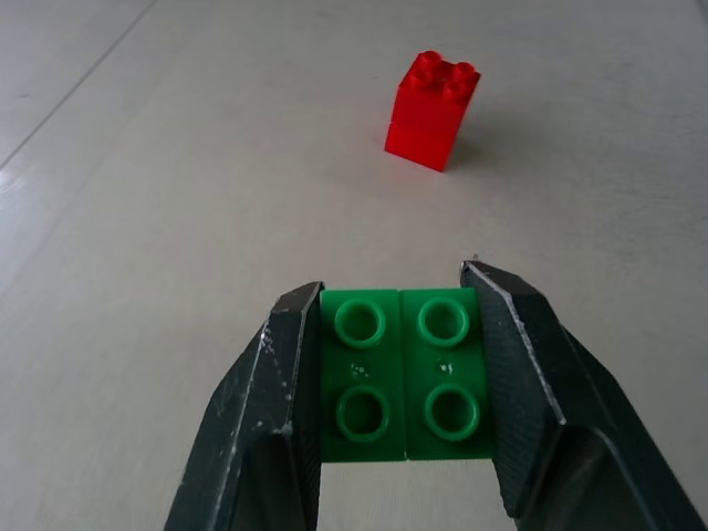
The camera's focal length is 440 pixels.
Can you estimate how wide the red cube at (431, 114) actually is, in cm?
Approximately 3.1cm.
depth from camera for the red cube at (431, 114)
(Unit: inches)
Roughly 7.5in from the viewpoint.
